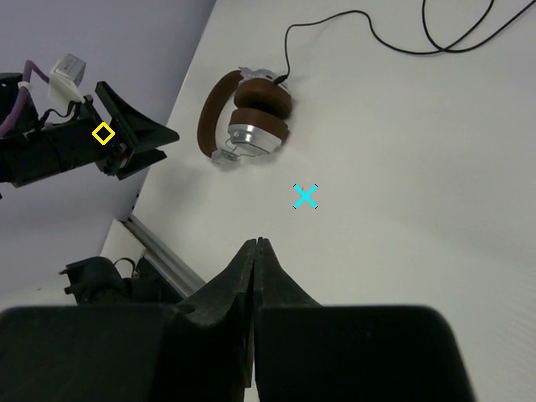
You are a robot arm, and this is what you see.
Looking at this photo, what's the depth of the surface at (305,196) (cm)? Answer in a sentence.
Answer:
Its depth is about 41.9 cm.
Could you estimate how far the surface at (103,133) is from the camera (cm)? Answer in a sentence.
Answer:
The depth is 42.0 cm.
